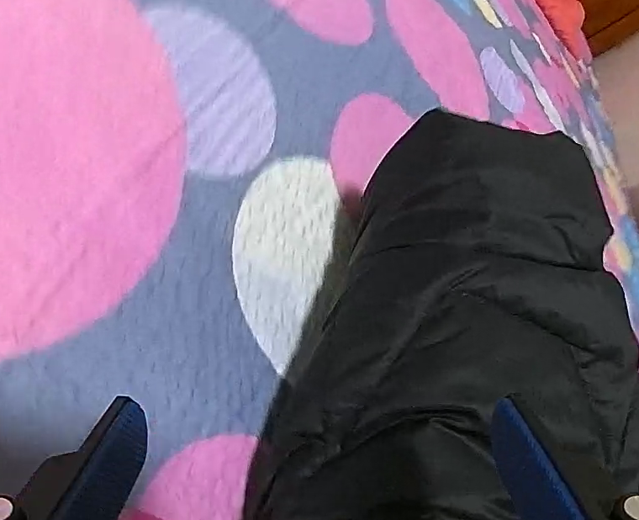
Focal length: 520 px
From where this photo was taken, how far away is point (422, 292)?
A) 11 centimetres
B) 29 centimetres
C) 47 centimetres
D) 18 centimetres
D)

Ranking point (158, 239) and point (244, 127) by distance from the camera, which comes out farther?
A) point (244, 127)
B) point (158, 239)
A)

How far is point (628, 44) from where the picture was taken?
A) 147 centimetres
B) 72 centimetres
A)

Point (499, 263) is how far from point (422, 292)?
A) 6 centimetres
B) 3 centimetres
B)

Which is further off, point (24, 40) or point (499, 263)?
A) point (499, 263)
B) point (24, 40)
A)

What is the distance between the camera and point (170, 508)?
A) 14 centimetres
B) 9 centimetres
A)

